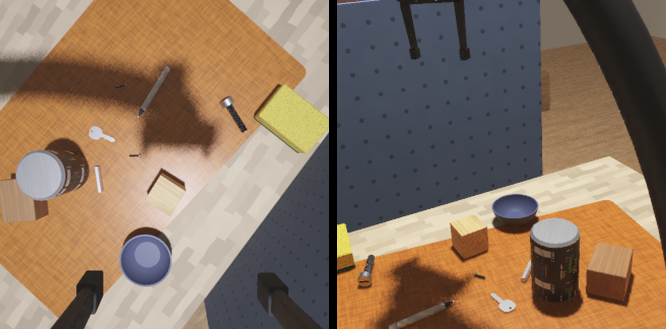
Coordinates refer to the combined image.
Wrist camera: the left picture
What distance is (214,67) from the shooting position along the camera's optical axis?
474 millimetres

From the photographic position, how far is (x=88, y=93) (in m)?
0.489

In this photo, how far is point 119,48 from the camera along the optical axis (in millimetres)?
482

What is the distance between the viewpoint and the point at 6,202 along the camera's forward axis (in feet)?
1.497

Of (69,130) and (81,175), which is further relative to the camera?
(69,130)

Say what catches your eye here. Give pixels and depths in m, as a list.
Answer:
- can [51, 173]: 0.385 m
- bowl [146, 260]: 0.490 m
- key [99, 134]: 0.487 m
- bolt [135, 156]: 0.484 m
- cube [165, 194]: 0.438 m
- pen [154, 90]: 0.472 m

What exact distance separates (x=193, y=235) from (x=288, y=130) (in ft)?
0.805

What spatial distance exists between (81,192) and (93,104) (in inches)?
6.44

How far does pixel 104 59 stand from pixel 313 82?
1.225ft

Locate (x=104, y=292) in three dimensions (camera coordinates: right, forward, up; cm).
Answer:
(-11.2, 50.1, -23.9)

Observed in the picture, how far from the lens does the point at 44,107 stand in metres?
0.494

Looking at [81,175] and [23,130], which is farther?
[23,130]

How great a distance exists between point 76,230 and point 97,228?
3.9 centimetres

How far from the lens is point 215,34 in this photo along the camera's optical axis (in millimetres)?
472

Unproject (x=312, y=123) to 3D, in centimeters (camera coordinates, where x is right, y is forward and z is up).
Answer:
(24.2, 43.5, 6.6)

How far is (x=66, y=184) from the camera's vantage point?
39.9 cm

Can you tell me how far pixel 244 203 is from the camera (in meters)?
0.483
